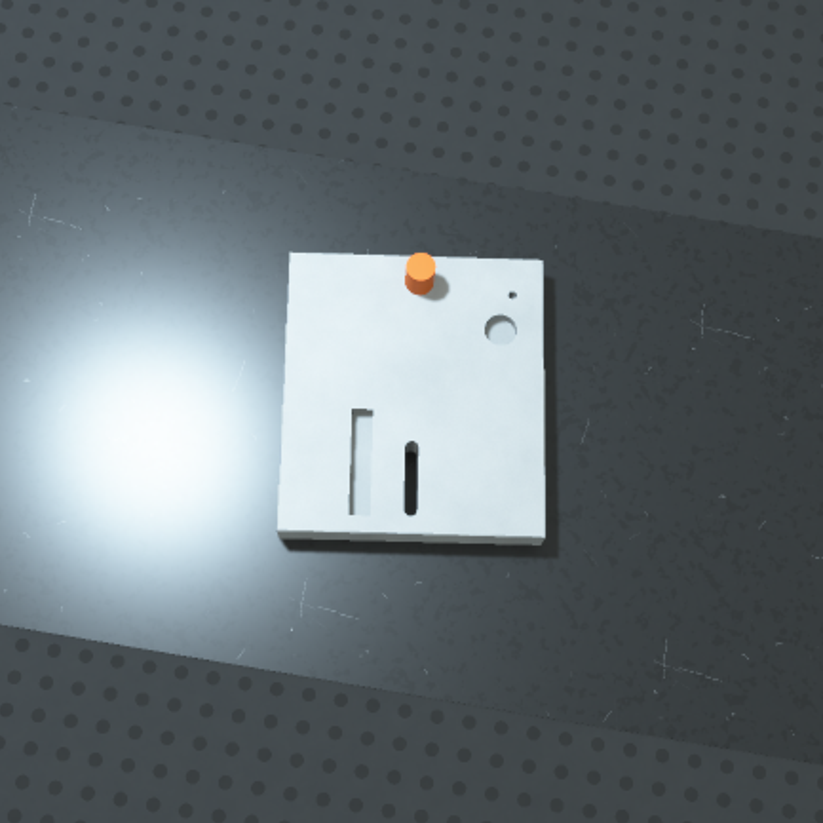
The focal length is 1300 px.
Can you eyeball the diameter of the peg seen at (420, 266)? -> 15 millimetres
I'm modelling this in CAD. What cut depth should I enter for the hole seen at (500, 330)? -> 7 millimetres
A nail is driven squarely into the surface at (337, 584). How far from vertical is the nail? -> 0°
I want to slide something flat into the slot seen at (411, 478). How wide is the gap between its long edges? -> 7 millimetres
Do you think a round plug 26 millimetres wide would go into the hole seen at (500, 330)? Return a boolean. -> false
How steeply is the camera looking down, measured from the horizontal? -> 72°
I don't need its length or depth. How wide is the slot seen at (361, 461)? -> 11 millimetres
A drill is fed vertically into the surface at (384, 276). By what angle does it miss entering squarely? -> 0°
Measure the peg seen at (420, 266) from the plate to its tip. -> 19 millimetres
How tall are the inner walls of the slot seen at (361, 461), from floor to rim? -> 7 millimetres
